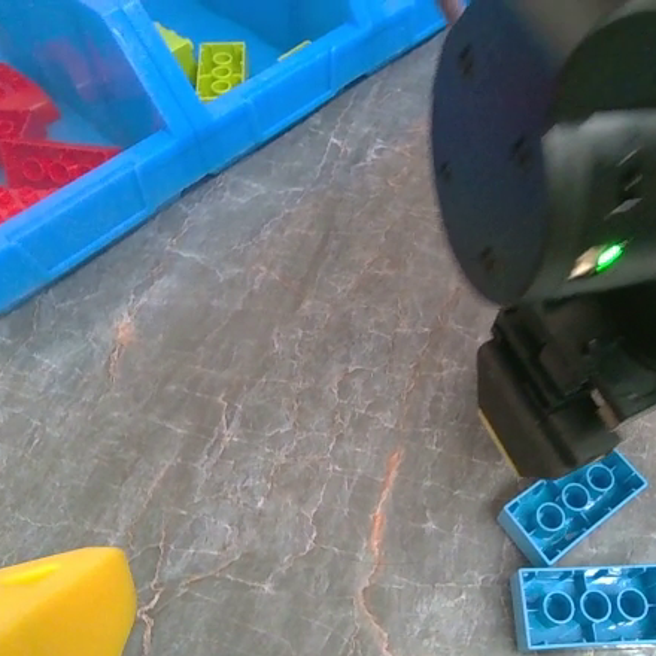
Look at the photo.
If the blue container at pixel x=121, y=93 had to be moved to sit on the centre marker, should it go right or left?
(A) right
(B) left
(A) right
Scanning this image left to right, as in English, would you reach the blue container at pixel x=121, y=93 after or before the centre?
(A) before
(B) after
(A) before
